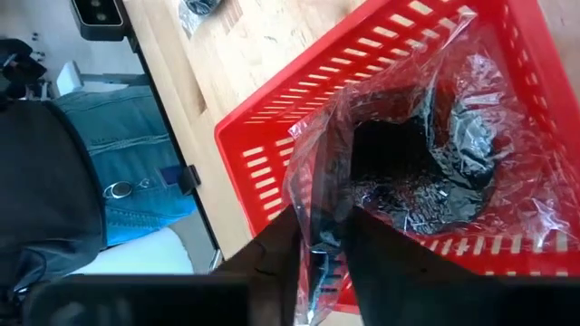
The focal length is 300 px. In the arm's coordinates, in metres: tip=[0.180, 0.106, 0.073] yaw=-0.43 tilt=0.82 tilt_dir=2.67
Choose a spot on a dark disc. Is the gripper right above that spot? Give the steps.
Dark disc: at (408, 167)
Spot straight below the gripper: (385, 185)
Gap right in the image ~ 0.009 m
Gap up in the image ~ 0.011 m
Image right, in the arm's axes = (cos(yaw), sin(yaw)) = (cos(-0.43), sin(-0.43)) = (0.909, -0.417)
Image up, in the arm's axes = (-sin(yaw), cos(yaw)) = (0.417, 0.909)
Move = gap right * image right + gap up * image up = 0.009 * (0.909, -0.417) + 0.011 * (0.417, 0.909) = (0.013, 0.006) m
New position = tip + move = (0.180, 0.106) + (0.013, 0.006) = (0.193, 0.112) m
Distance to move = sqrt(0.013**2 + 0.006**2) = 0.014 m
Lined up (within 0.02 m)? 0.014 < 0.02, so yes
